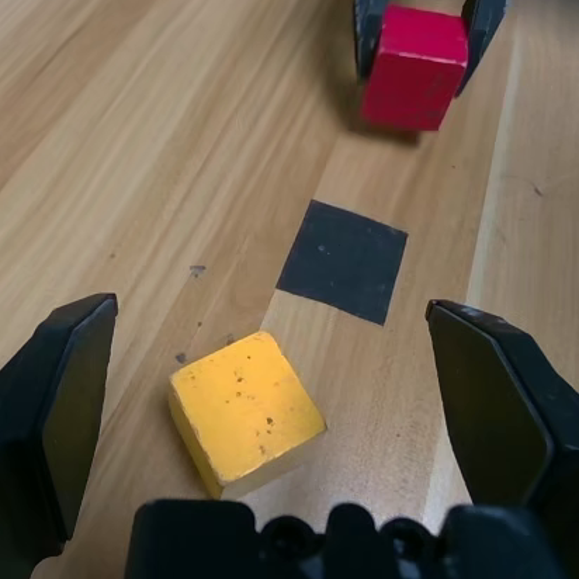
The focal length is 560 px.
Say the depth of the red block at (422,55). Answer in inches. From the viewpoint of this photo, the red block at (422,55) is 10.3 in away.
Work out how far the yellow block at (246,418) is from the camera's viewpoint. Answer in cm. Measured from the camera, the yellow block at (246,418) is 17.4 cm away.
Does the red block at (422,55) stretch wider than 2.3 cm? Yes.
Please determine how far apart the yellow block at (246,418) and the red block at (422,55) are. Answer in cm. A string stretched from the yellow block at (246,418) to the red block at (422,55) would measure 19.5 cm.
